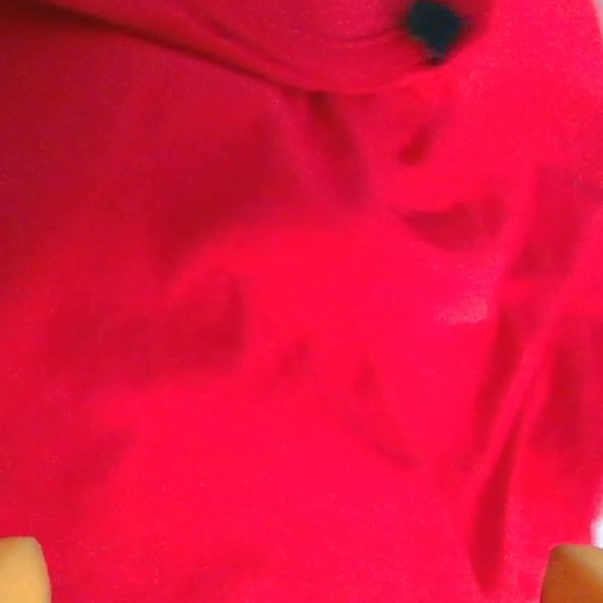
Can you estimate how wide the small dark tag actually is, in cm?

1.7 centimetres

